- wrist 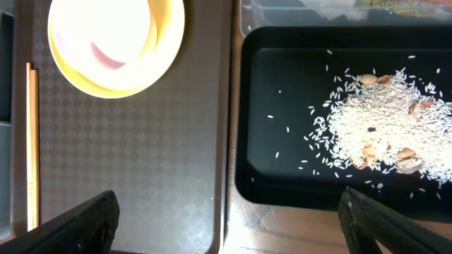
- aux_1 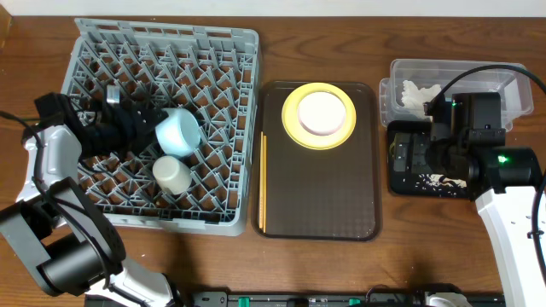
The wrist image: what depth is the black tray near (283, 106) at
27 centimetres
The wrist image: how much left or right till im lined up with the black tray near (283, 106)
Right: 7 centimetres
